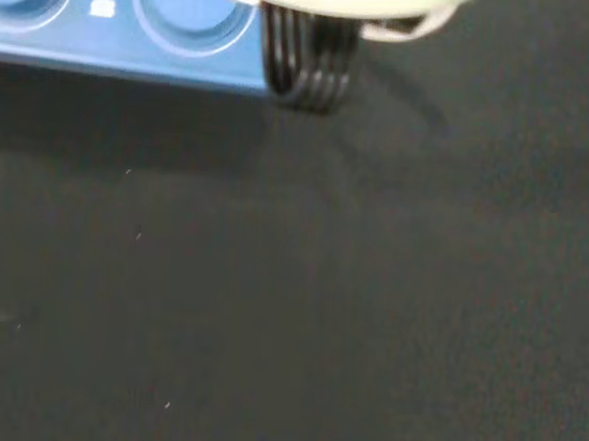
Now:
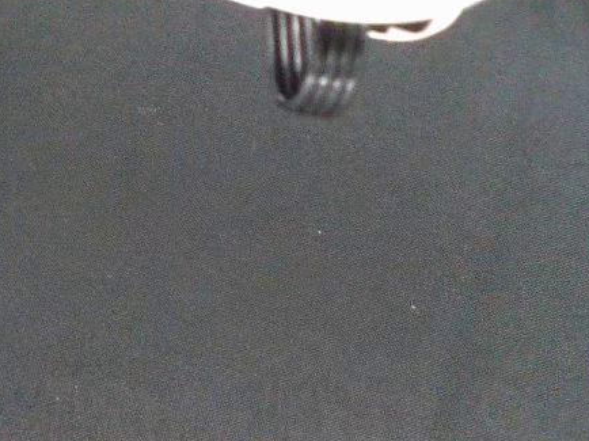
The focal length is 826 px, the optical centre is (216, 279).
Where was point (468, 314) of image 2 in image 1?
out of view
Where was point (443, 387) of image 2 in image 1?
out of view
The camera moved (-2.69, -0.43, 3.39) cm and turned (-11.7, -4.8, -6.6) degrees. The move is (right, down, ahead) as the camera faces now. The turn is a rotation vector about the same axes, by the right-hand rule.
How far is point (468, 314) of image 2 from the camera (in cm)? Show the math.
In image 1: out of view, so can't triangulate
Depth ≈ 25.3 cm
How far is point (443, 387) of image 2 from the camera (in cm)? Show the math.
In image 1: out of view, so can't triangulate
Depth ≈ 25.1 cm
